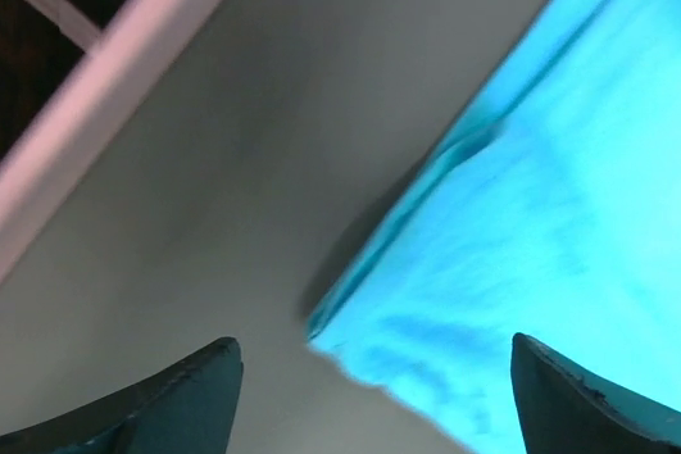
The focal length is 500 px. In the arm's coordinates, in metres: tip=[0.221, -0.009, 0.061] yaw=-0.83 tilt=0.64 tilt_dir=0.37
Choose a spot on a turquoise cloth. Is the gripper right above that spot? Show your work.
Turquoise cloth: pixel (590, 212)
Where the gripper would land: (341, 297)
Offset right in the picture ≈ 0.107 m
Offset up in the picture ≈ 0.030 m
Picture right, in the arm's axes = (cos(yaw), sin(yaw)) = (cos(-0.83), sin(-0.83)) = (0.675, -0.738)
Picture up, in the arm's axes = (-sin(yaw), cos(yaw)) = (0.738, 0.675)
Move = offset right × picture right + offset up × picture up = 0.107 × (0.675, -0.738) + 0.030 × (0.738, 0.675) = (0.094, -0.059) m
Target = tip + move = (0.221, -0.009) + (0.094, -0.059) = (0.315, -0.068) m
Distance to move = √(0.094² + (-0.059)²) = 0.111 m
Lined up (within 0.02 m)? 0.111 ≥ 0.02, so no
